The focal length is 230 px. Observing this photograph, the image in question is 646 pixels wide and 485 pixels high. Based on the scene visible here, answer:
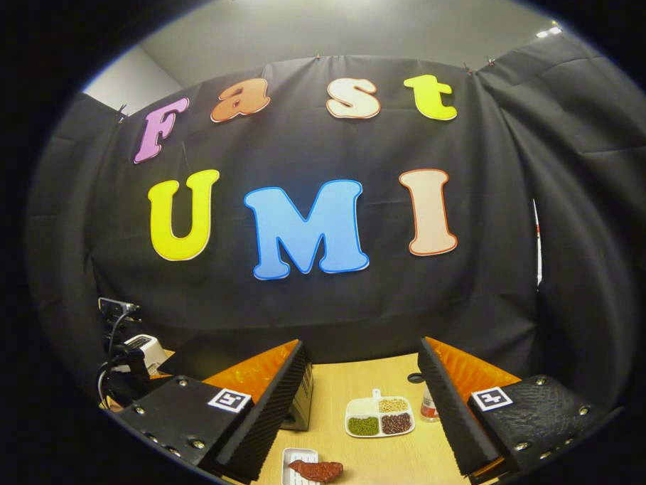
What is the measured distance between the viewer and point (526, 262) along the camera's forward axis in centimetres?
51.9

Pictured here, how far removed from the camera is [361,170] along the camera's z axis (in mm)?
627

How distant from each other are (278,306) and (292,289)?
72 millimetres

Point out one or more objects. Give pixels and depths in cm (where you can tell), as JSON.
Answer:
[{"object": "wooden table", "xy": [358, 392], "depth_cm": 47.2}, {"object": "small tray", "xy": [298, 460]}]

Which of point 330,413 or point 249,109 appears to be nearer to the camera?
point 330,413

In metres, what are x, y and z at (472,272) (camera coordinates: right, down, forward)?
(0.466, 0.108, 0.599)

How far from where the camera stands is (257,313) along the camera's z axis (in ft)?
2.099

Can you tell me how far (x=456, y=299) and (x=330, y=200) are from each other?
1.707 ft

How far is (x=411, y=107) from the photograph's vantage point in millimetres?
623

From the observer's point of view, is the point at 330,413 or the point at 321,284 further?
the point at 321,284

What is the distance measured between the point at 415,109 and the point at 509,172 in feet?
1.364

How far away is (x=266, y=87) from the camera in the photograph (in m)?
0.637

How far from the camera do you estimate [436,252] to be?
608mm

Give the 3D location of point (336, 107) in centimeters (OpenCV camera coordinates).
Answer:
(2.4, -51.0, 63.2)

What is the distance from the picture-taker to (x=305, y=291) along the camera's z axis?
0.632 m

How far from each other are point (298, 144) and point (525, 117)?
2.646 ft

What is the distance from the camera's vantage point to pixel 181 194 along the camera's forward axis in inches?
25.43
